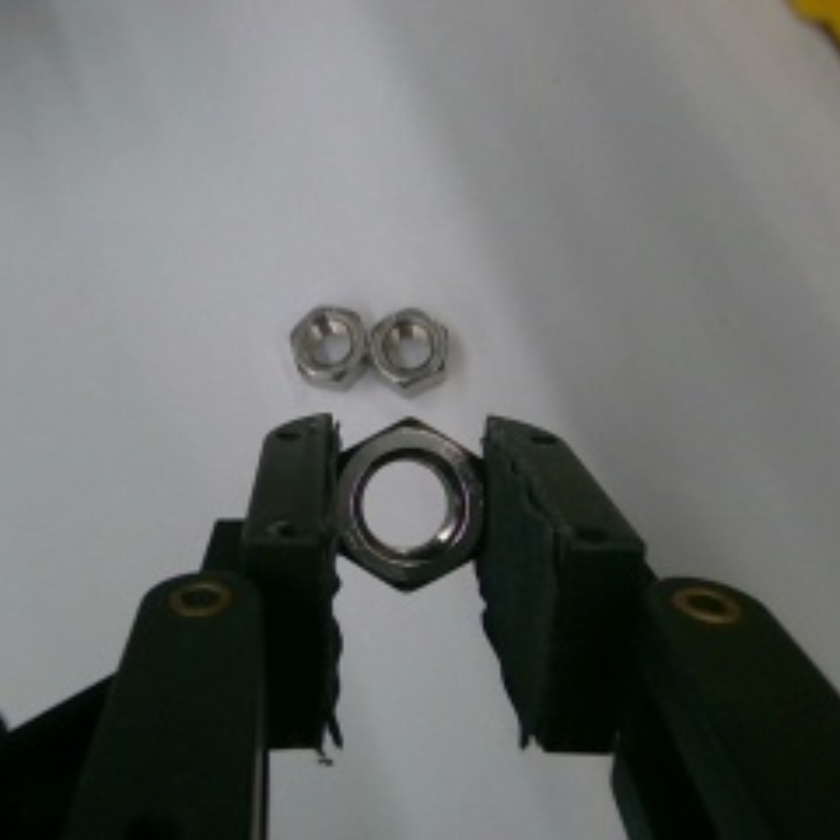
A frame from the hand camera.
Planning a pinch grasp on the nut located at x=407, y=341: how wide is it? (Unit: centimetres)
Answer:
Maybe 2 centimetres.
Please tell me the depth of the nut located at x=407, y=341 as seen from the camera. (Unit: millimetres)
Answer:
About 221 millimetres from the camera.
